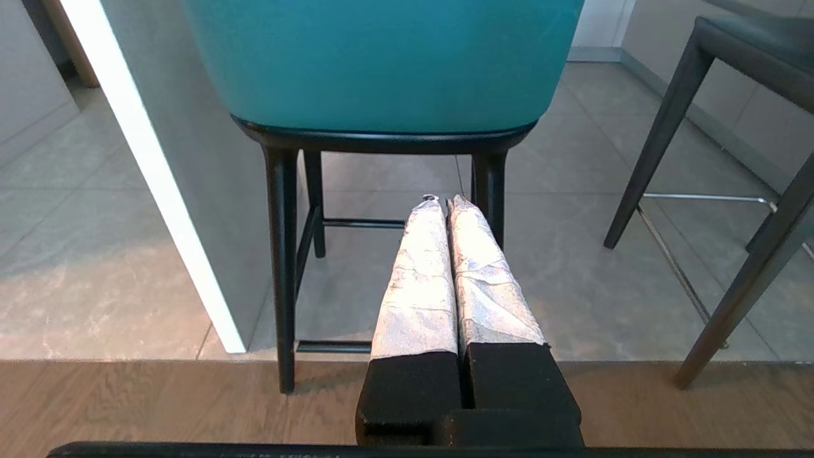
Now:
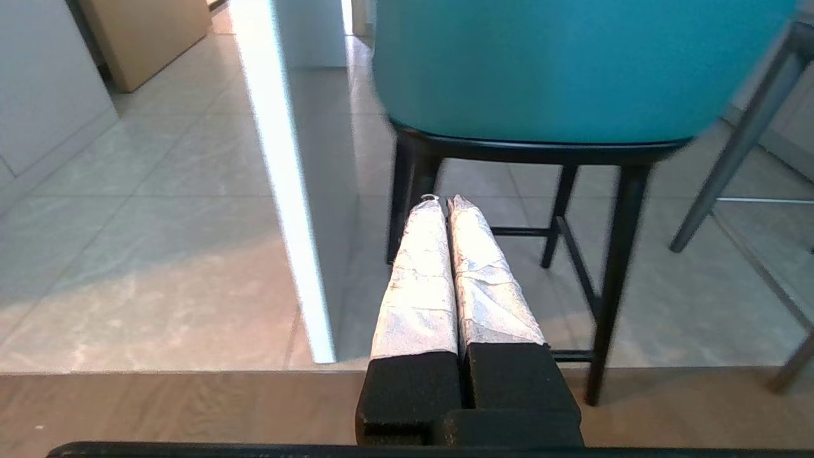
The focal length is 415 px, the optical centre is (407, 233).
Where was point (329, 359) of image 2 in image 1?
[240, 349]
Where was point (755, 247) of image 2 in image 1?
[690, 244]
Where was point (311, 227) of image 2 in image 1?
[191, 217]
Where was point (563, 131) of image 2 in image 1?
[375, 121]
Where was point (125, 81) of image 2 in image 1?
[90, 76]
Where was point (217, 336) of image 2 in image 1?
[136, 325]
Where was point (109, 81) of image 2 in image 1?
[73, 76]
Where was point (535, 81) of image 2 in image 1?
[325, 70]
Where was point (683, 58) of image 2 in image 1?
[465, 47]
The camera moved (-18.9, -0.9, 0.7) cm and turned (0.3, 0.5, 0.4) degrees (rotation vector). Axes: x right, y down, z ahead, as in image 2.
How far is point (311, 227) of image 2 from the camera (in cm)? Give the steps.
Same point in image 1: (191, 217)
Lens distortion: small
Without the rotation = (191, 217) rotated by (-0.3, -0.5, -0.4) degrees = (186, 221)
Shift in x = 186 - 311 = -125 px
Pixels from centre = 186 - 407 = -221 px
Depth = (focal length * move right - pixels from centre * move ahead) / shift = (415 * (-18.9) - (-221) * 0.7) / (-125) = (-7843.5 - (-154.7)) / (-125) = -7688.8 / (-125) = 61.5 cm
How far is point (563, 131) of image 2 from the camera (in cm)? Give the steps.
Same point in image 1: (375, 121)
Lens distortion: small
Without the rotation = (375, 121) rotated by (-0.3, -0.5, -0.4) degrees = (371, 123)
Shift in x = 371 - 563 = -192 px
Pixels from centre = 371 - 407 = -36 px
Depth = (focal length * move right - pixels from centre * move ahead) / shift = (415 * (-18.9) - (-36) * 0.7) / (-192) = (-7843.5 - (-25.2)) / (-192) = -7818.3 / (-192) = 40.7 cm
